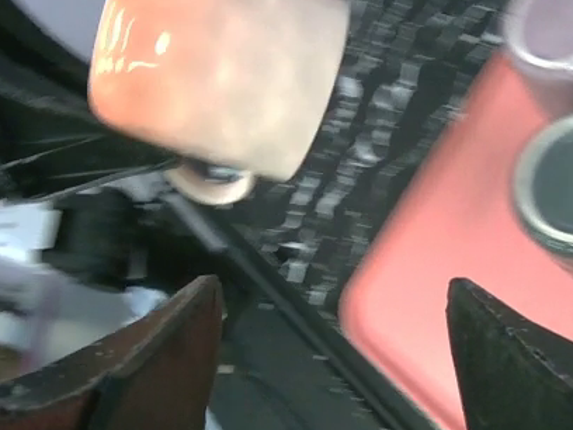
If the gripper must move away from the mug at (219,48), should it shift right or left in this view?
Right

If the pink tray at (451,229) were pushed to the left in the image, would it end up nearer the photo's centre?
Yes

